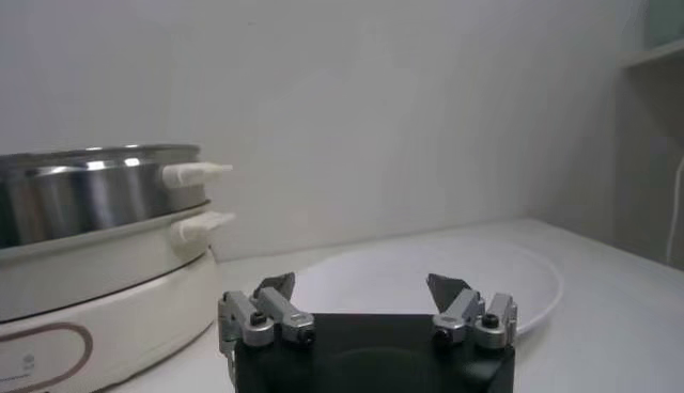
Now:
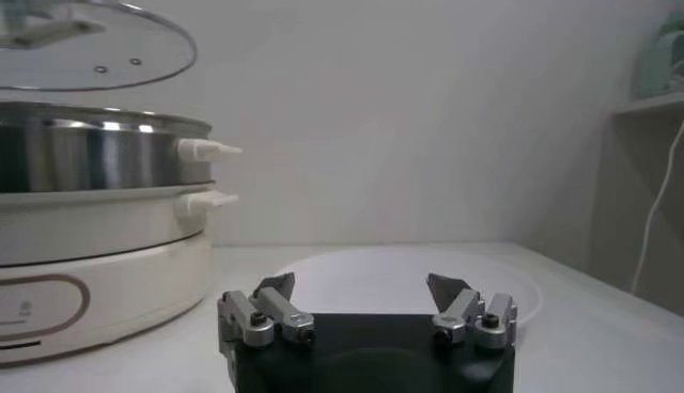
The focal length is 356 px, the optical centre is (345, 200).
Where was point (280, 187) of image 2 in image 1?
[284, 193]
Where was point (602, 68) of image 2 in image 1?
[607, 21]
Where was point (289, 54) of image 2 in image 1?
[274, 58]
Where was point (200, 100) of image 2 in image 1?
[193, 118]
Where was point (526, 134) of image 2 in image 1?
[532, 103]
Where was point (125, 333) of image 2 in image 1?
[136, 369]
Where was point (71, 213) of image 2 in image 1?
[62, 259]
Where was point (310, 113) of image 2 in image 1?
[304, 115]
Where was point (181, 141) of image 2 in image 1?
[164, 169]
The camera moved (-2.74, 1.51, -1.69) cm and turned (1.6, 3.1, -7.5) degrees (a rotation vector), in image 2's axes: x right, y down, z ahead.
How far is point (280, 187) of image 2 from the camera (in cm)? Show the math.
In image 1: (284, 193)
Lens distortion: small
With the camera's turn undone = (284, 193) rotated by (-1.6, -3.1, 7.5) degrees = (265, 194)
Parallax in x = 265 - 280 = -15 px
Pixels from centre = 265 - 345 = -80 px
Depth = (focal length × move right - pixels from centre × move ahead) / parallax = (356 × (-2.74) - (-80) × (-1.69)) / (-15) = (-975.44 - 135.2) / (-15) = -1110.64 / (-15) = 74.0 cm
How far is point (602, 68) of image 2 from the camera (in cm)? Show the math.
In image 1: (607, 21)
Lens distortion: small
With the camera's turn undone = (607, 21) rotated by (-1.6, -3.1, 7.5) degrees = (595, 72)
Parallax in x = 595 - 602 = -7 px, too small to triangulate
Depth by eye ≈ 71.3 cm
